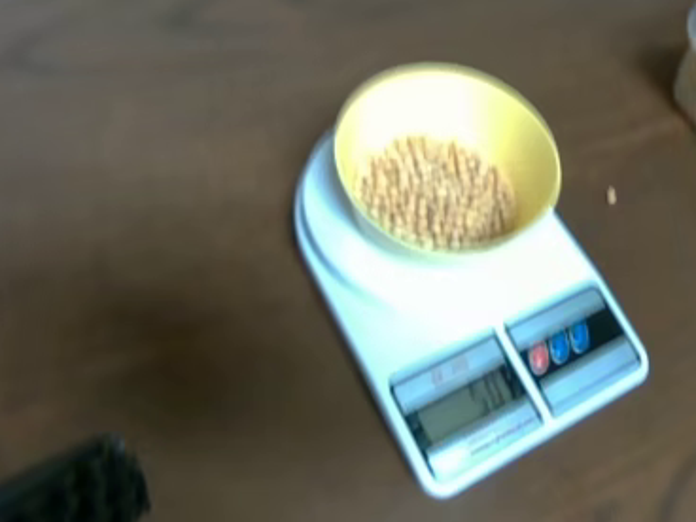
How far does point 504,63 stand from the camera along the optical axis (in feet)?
1.539

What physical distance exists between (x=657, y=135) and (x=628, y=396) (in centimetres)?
21.6

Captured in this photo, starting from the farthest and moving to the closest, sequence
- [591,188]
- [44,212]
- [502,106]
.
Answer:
[591,188]
[44,212]
[502,106]

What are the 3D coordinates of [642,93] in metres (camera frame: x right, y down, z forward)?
(0.235, -0.134, 0.464)

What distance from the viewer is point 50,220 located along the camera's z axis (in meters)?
0.380

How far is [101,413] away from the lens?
32.6 cm

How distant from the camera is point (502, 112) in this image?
13.36 inches

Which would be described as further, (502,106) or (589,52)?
(589,52)

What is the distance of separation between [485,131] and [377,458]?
7.52 inches

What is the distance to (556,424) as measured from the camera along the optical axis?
0.316 metres

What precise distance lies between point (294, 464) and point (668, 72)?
422 millimetres

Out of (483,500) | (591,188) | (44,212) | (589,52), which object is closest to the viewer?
(483,500)

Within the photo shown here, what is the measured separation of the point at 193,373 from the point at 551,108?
31.1 cm

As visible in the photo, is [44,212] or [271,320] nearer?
[271,320]

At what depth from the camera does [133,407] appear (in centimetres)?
32.8

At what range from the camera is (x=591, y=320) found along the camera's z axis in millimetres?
340

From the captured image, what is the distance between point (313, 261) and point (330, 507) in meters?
0.129

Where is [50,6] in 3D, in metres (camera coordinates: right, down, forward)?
(-0.209, -0.181, 0.465)

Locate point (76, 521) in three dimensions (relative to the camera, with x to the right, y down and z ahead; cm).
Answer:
(-3.5, 3.4, 8.5)

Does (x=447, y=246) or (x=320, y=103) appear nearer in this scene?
(x=447, y=246)

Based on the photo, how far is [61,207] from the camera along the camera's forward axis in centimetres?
38.4

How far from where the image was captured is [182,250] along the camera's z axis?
374 millimetres

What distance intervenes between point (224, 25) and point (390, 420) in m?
0.320
